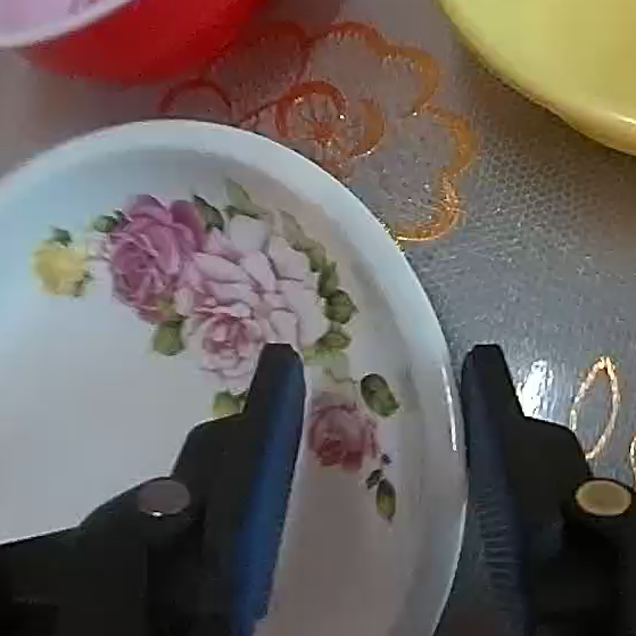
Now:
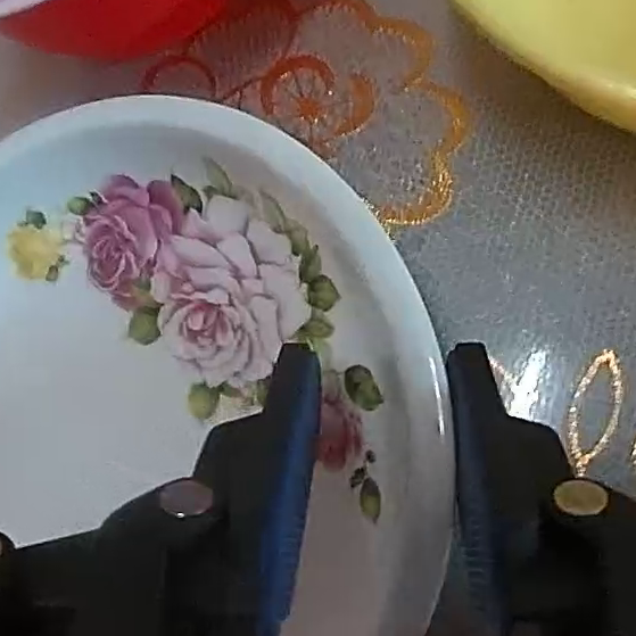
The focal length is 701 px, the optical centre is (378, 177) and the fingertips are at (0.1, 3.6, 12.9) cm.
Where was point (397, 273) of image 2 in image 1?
[410, 288]
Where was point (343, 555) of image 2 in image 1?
[360, 551]
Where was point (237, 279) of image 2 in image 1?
[258, 294]
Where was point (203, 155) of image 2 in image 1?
[224, 176]
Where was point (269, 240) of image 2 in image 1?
[288, 257]
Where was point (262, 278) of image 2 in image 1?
[282, 292]
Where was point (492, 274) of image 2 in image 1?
[496, 287]
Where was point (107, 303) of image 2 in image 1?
[132, 316]
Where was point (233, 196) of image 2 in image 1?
[254, 215]
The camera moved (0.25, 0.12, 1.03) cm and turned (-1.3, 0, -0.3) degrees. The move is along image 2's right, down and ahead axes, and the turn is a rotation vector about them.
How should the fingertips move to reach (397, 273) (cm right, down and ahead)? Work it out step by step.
In image 1: (410, 288)
Lens distortion: small
With the camera's turn undone = (410, 288) rotated by (1.3, 0, 0.3) degrees = (409, 272)
Disparity in x = 409 - 397 = 12 px
Pixels from centre = 409 - 378 = 31 px
Depth = (focal length * move right - pixels from centre * move ahead) / disparity = (701 * 0.25 - 31 * 1.03) / 12 = (175.25 - 31.93) / 12 = 143.32 / 12 = 11.9 cm
Right of the camera = (x - centre x) * depth / focal length = (397 - 378) * 11.9 / 701 = 0.3 cm
Down from the camera = (y - centre y) * depth / focal length = (273 - 177) * 11.9 / 701 = 1.6 cm
From the fingertips = (right, down, depth) - fingertips = (0.3, 1.6, 11.9) - (0.1, 3.6, 12.9) = (0.2, -2.0, -1.0) cm
Is that point where the fingertips would close? no
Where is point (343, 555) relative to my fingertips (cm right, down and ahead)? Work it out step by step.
In image 1: (360, 551)
Lens distortion: large, but it has little effect on this depth
With the camera's turn undone = (360, 551) rotated by (1.3, 0, 0.3) degrees = (358, 531)
Disparity in y = 531 - 555 = -24 px
Pixels from centre = 531 - 177 = 354 px
Depth = (focal length * move down - pixels from centre * move ahead) / disparity = (701 * 0.12 - 354 * 1.03) / (-24) = (84.12 - 364.62) / (-24) = -280.5 / (-24) = 11.7 cm
Right of the camera: about -0.7 cm
Down from the camera: about 7.1 cm
From the fingertips = (right, down, depth) - fingertips = (-0.7, 7.1, 11.7) - (0.1, 3.6, 12.9) = (-0.8, 3.5, -1.2) cm
Is that point where the fingertips would close? no
